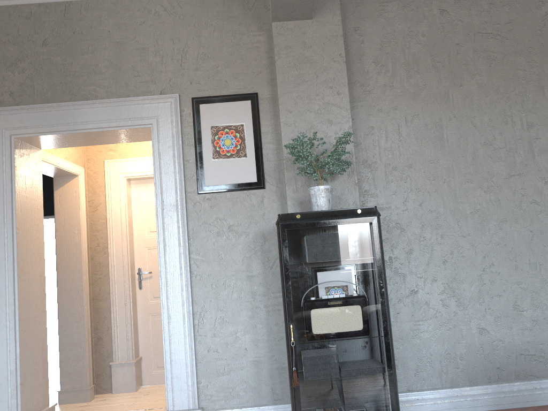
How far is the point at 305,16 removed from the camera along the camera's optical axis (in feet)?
10.2

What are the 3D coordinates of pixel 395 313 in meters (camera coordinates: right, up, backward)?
(0.67, -0.72, -3.15)

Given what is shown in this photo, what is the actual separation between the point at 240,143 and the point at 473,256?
5.77 feet

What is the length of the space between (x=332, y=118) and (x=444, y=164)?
0.86 metres

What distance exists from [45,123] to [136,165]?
1818 mm

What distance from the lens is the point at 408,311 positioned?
3156 millimetres

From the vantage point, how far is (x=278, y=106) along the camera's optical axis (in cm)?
325

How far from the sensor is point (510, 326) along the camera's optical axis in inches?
124

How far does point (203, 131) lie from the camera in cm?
325

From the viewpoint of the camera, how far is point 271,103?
3.29m

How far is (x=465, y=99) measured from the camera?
332 cm

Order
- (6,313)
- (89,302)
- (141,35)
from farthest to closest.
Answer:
(89,302)
(141,35)
(6,313)

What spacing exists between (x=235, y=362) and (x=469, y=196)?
1925mm

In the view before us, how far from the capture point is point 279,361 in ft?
10.2

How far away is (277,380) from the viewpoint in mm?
3096

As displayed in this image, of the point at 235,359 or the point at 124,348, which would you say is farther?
the point at 124,348

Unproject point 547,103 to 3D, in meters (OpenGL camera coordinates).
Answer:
(1.78, 0.72, -3.33)

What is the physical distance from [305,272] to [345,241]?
0.28 metres

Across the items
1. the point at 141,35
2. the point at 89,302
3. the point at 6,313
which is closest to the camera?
the point at 6,313

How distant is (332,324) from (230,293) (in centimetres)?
88

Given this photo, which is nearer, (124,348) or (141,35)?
(141,35)

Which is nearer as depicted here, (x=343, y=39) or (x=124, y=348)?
(x=343, y=39)

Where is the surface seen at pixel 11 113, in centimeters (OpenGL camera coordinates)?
(-193, 63, -323)
